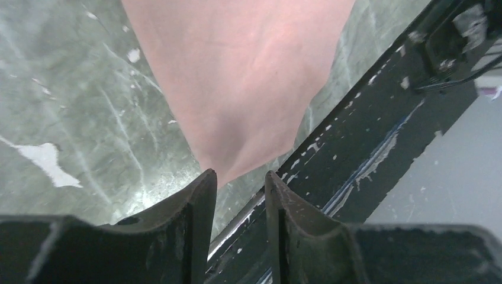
Input: Follow the gripper's pointing line: does it get within 0.55 inches of the pink cloth at (x=239, y=53)? Reply YES or NO.
Output: NO
Input: 2 inches forward along the gripper axis — would that still leave it short of the pink cloth at (x=239, y=53)? Reply YES or NO.
Output: YES
